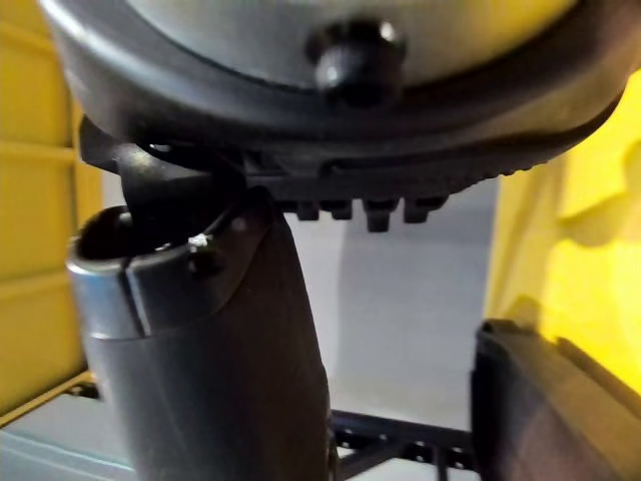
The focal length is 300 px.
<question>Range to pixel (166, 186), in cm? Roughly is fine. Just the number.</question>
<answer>6</answer>
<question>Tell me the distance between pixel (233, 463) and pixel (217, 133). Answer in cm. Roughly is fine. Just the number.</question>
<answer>7</answer>
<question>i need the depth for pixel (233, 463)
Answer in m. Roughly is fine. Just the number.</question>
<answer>0.07</answer>
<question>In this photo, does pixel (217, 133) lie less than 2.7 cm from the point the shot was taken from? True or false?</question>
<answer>false</answer>
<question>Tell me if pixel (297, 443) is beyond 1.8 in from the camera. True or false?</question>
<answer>true</answer>
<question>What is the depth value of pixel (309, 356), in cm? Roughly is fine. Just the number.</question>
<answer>8</answer>
